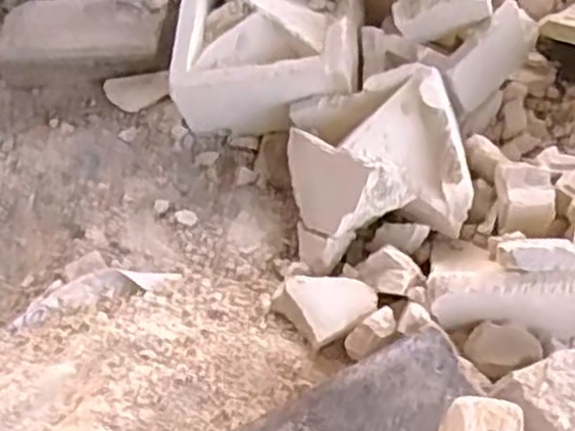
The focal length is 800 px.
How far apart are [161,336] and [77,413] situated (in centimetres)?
9.8

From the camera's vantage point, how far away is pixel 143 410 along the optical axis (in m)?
0.671

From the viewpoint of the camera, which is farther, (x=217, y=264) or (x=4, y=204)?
(x=4, y=204)

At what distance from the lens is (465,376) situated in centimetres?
65.5

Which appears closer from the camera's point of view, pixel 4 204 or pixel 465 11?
pixel 465 11

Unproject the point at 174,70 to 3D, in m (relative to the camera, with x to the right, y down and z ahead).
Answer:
(-0.123, -0.157, 0.880)

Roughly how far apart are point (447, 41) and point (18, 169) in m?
0.525

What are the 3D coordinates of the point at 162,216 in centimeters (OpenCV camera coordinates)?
(-13.4, 0.1, 87.1)

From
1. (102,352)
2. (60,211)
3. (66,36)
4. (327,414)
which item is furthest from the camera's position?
(66,36)

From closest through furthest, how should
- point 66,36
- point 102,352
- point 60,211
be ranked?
1. point 102,352
2. point 60,211
3. point 66,36

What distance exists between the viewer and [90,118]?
982mm

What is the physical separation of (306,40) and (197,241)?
0.246 m

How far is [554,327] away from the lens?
28.02 inches

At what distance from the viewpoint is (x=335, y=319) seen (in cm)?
72.4

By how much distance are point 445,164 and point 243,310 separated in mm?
236

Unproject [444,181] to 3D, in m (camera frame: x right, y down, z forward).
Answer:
(0.149, -0.032, 0.749)

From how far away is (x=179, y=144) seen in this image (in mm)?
925

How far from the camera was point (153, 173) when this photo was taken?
35.88 inches

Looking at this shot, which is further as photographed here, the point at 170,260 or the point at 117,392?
the point at 170,260

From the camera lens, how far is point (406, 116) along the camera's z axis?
792 millimetres

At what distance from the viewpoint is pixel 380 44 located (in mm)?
891

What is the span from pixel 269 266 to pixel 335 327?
0.125m

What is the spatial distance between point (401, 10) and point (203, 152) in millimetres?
273
